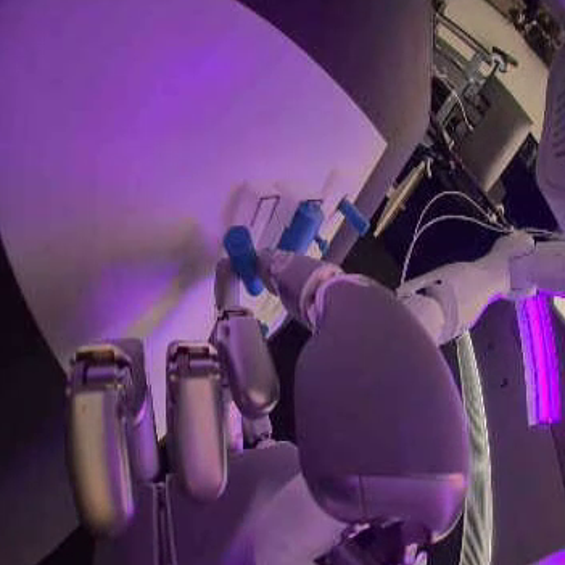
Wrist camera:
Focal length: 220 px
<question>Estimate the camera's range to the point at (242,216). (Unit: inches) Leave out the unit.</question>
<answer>5.0</answer>
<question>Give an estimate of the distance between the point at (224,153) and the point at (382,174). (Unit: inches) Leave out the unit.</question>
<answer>16.0</answer>
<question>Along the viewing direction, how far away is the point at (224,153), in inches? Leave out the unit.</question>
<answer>3.7</answer>
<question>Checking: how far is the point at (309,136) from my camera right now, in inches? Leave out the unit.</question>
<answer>5.5</answer>
